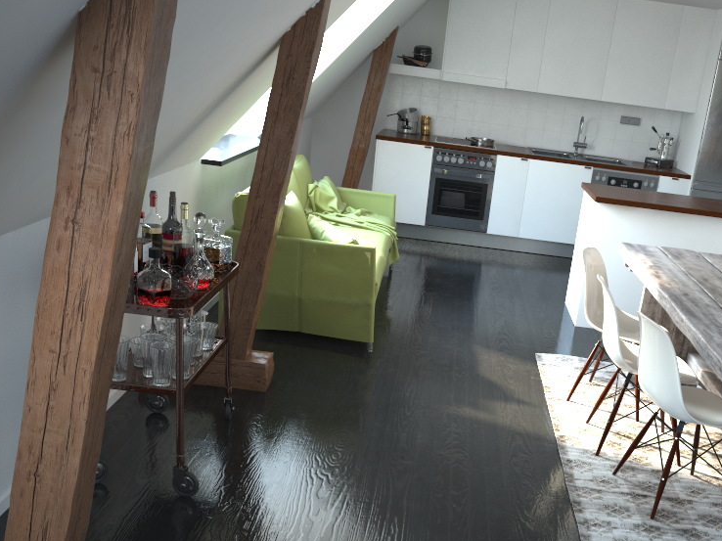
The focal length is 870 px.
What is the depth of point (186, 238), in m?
3.32
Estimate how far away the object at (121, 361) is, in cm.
315.6
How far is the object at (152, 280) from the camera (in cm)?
302.2
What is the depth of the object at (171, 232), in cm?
341.0
